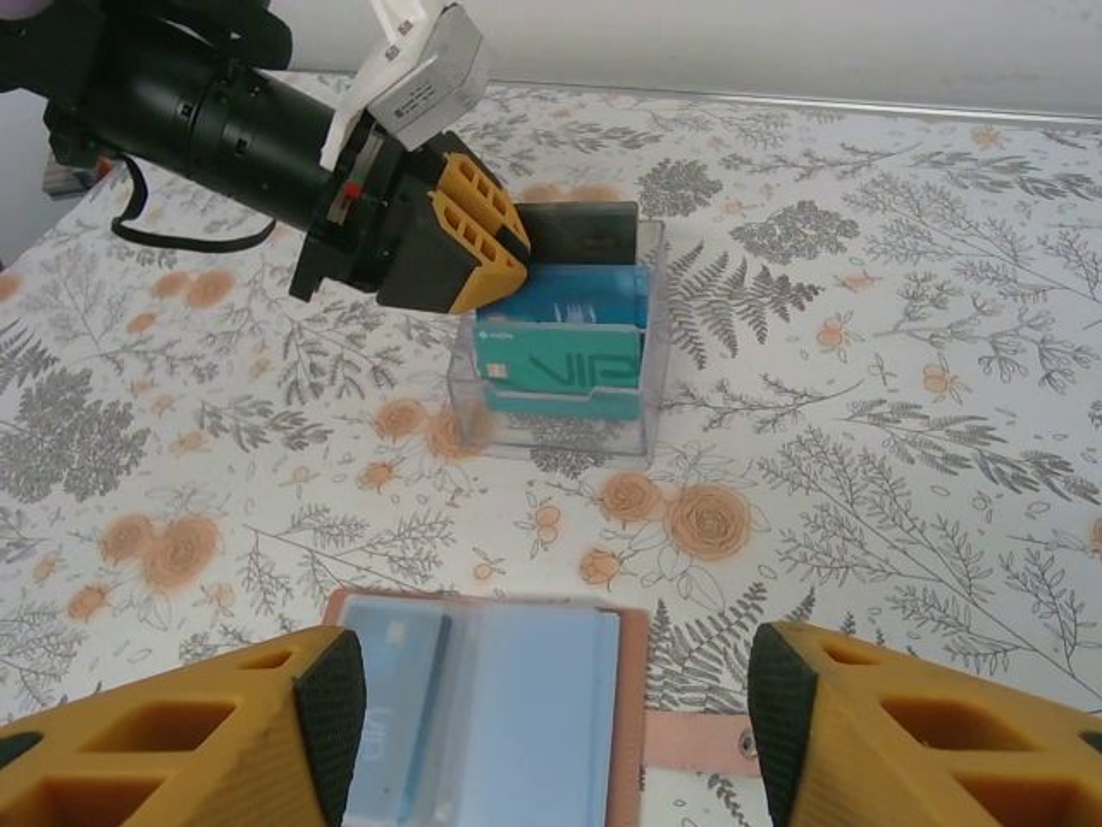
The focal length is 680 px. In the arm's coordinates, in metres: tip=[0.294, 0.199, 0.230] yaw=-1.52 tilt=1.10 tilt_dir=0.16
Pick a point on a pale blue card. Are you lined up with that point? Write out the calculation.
Pale blue card: pixel (383, 691)
Spot straight below the gripper: (672, 815)
Offset right in the picture ≈ -0.124 m
Offset up in the picture ≈ 0.050 m
Picture right, in the arm's axes = (cos(yaw), sin(yaw)) = (cos(-1.52), sin(-1.52)) = (0.051, -0.999)
Picture up, in the arm's axes = (-sin(yaw), cos(yaw)) = (0.999, 0.051)
Move = offset right × picture right + offset up × picture up = -0.124 × (0.051, -0.999) + 0.050 × (0.999, 0.051) = (0.044, 0.126) m
New position = tip + move = (0.294, 0.199) + (0.044, 0.126) = (0.338, 0.325) m
Length of the move = √(0.044² + 0.126²) = 0.133 m
Lined up (within 0.02 m)? 0.133 ≥ 0.02, so no
